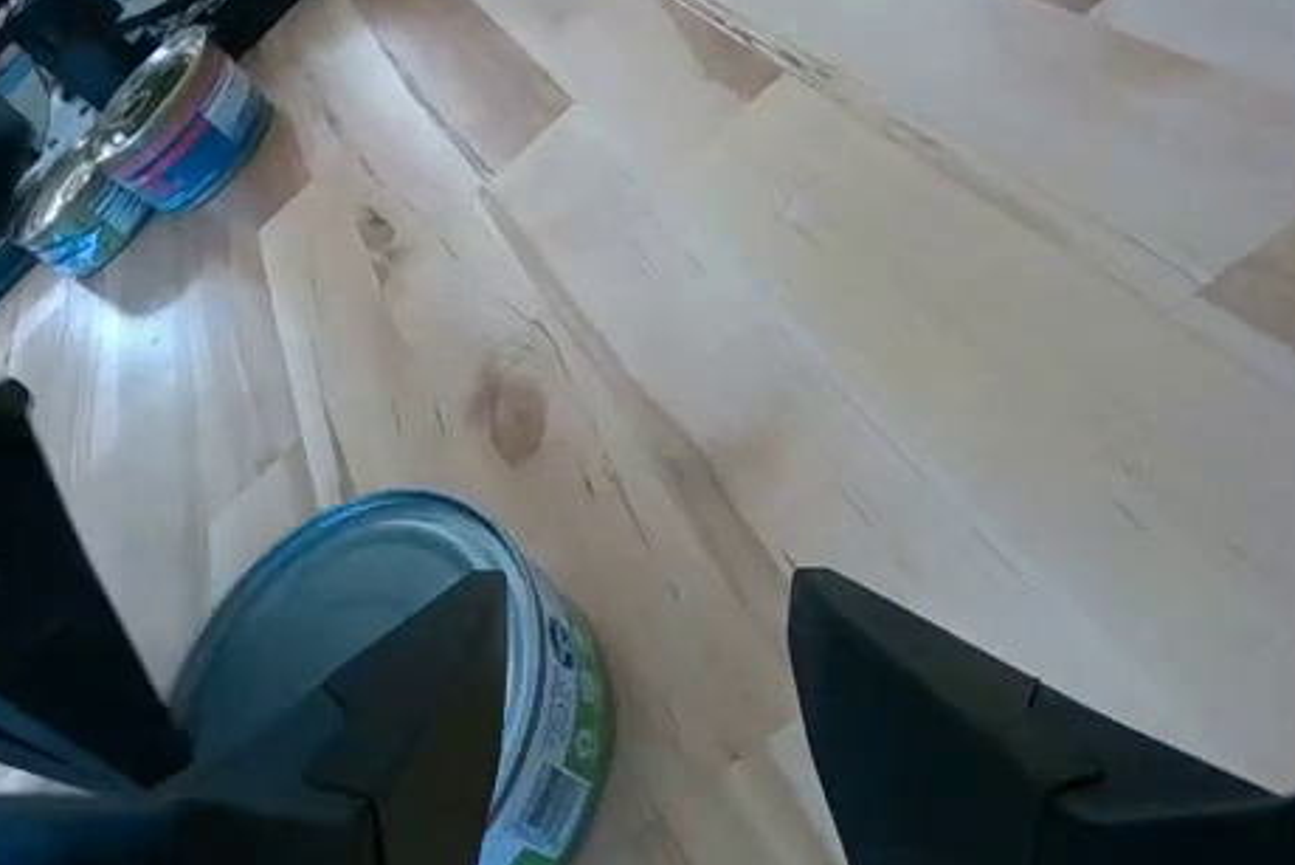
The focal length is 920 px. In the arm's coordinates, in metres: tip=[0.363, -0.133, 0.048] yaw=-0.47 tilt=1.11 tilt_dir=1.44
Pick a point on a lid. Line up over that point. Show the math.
Lid: pixel (161, 71)
Where the gripper would land: (841, 757)
Gap right in the image ≈ -0.256 m
Gap up in the image ≈ 0.370 m
Image right, in the arm's axes = (cos(yaw), sin(yaw)) = (cos(-0.47), sin(-0.47)) = (0.892, -0.453)
Image up, in the arm's axes = (-sin(yaw), cos(yaw)) = (0.453, 0.892)
Move = gap right × image right + gap up × image up = -0.256 × (0.892, -0.453) + 0.370 × (0.453, 0.892) = (-0.061, 0.446) m
Goal = tip + move = (0.363, -0.133) + (-0.061, 0.446) = (0.302, 0.313) m
Length of the move = √((-0.061)² + 0.446²) = 0.450 m
Lined up before moving (within 0.02 m)? 0.450 ≥ 0.02, so no
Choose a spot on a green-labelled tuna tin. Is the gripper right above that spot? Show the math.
Green-labelled tuna tin: pixel (387, 548)
Where the gripper would land: (841, 757)
Gap right in the image ≈ -0.070 m
Gap up in the image ≈ 0.043 m
Image right, in the arm's axes = (cos(yaw), sin(yaw)) = (cos(-0.47), sin(-0.47)) = (0.892, -0.453)
Image up, in the arm's axes = (-sin(yaw), cos(yaw)) = (0.453, 0.892)
Move = gap right × image right + gap up × image up = -0.070 × (0.892, -0.453) + 0.043 × (0.453, 0.892) = (-0.043, 0.070) m
Goal = tip + move = (0.363, -0.133) + (-0.043, 0.070) = (0.320, -0.063) m
Length of the move = √((-0.043)² + 0.070²) = 0.082 m
Lined up (within 0.02 m)? 0.082 ≥ 0.02, so no
